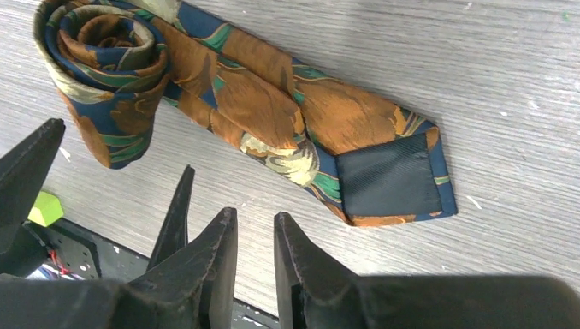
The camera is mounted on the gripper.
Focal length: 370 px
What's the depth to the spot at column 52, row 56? About 17.1 cm
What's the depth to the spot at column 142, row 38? About 20.3 cm
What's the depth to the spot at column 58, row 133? About 19.5 cm
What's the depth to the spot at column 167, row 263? About 8.9 cm
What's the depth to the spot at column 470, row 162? About 19.3 cm
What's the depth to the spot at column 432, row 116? About 18.9 cm
